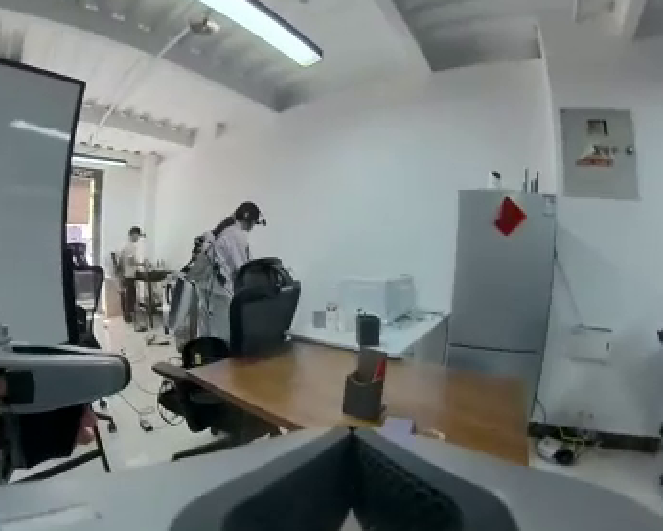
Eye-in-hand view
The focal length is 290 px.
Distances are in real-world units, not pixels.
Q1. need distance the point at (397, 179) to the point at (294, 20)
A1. About 1.50 m.

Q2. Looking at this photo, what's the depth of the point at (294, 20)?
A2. About 1.86 m.

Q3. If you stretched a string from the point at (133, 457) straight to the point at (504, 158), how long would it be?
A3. About 3.07 m.

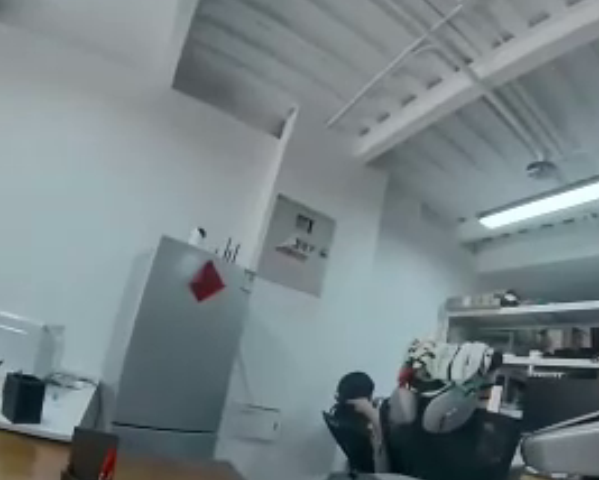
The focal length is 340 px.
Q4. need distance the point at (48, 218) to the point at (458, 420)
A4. About 2.28 m.

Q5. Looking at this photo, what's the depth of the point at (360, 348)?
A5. About 2.52 m.

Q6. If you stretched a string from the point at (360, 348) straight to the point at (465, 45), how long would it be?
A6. About 2.22 m.

